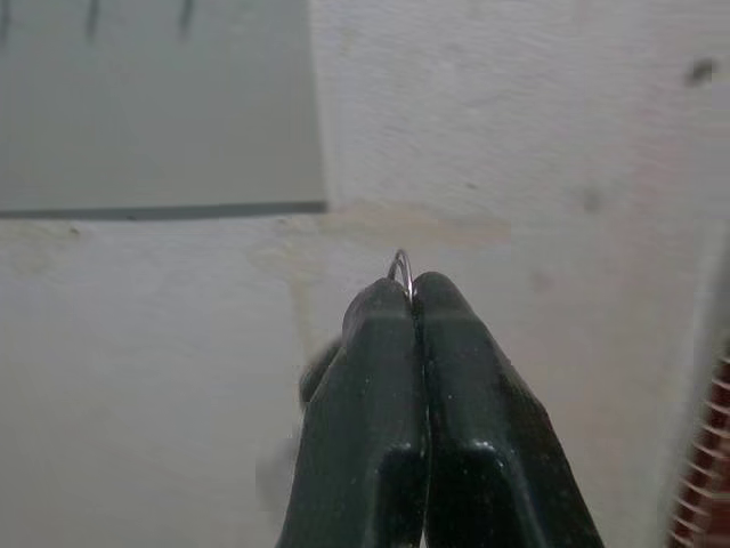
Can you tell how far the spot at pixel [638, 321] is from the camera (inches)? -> Maybe 12.9 inches.
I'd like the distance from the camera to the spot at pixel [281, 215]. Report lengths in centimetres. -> I'd say 32.9 centimetres.
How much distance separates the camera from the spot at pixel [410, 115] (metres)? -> It's about 0.290 metres away.
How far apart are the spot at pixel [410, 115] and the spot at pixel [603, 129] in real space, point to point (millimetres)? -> I'd say 118 millimetres.
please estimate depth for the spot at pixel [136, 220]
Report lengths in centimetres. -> It's about 34.8 centimetres away.
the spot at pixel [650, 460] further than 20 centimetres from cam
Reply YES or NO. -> YES
